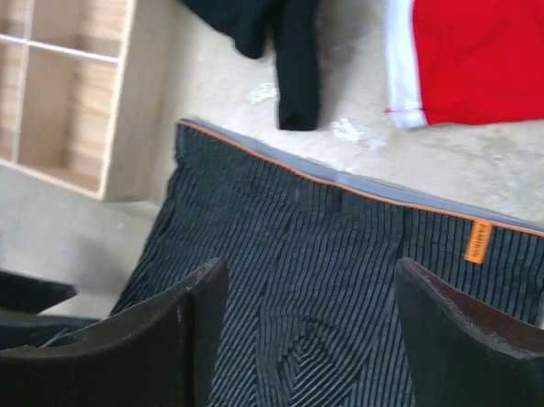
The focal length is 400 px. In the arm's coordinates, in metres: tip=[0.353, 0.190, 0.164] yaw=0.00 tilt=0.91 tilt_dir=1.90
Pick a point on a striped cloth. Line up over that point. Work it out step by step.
Striped cloth: at (312, 380)
Where the gripper would land: (392, 236)
Offset right in the picture ≈ -0.063 m
Offset up in the picture ≈ -0.119 m
Picture right, in the arm's axes = (cos(yaw), sin(yaw)) = (cos(0.00), sin(0.00)) = (1.000, 0.000)
Picture up, in the arm's axes = (-sin(yaw), cos(yaw)) = (0.000, 1.000)
Move = offset right · picture right + offset up · picture up = -0.063 · (1.000, 0.000) + (-0.119) · (0.000, 1.000) = (-0.063, -0.119) m
Target = tip + move = (0.353, 0.190) + (-0.063, -0.119) = (0.290, 0.071) m
Length of the move = √((-0.063)² + (-0.119)²) = 0.135 m
Lined up already (within 0.02 m)? 0.135 ≥ 0.02, so no
